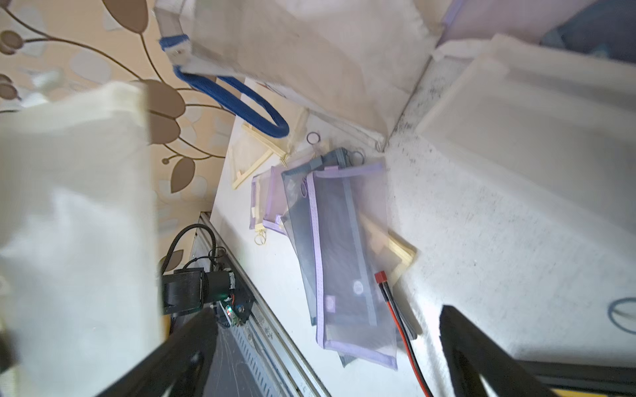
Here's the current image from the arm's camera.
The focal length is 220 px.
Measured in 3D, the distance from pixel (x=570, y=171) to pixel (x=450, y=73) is 14.4 cm.
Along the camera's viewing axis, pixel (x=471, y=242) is 22.4 cm out.
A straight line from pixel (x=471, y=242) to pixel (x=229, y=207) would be 59.5 cm long.
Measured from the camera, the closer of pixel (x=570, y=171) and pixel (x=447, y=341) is pixel (x=447, y=341).
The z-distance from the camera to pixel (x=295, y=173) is 37.5 cm.
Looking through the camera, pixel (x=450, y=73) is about 25.3 cm away.
